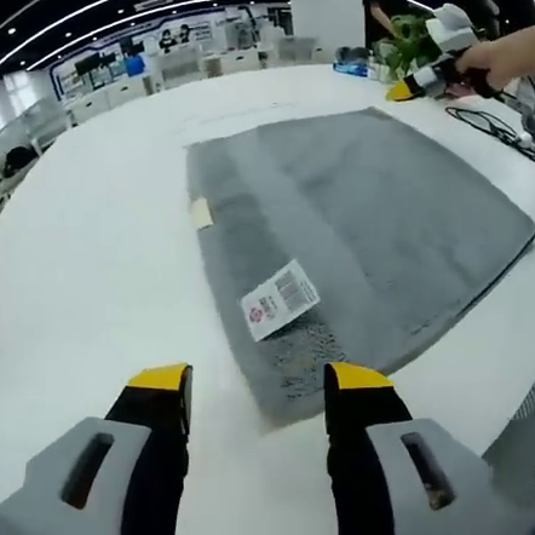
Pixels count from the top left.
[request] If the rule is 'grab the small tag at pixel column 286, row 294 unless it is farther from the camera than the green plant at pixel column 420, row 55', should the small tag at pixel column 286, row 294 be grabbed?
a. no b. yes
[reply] b.
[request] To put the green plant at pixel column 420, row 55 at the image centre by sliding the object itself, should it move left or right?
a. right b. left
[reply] b.
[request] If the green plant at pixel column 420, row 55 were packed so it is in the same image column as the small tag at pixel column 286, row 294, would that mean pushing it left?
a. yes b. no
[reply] a.
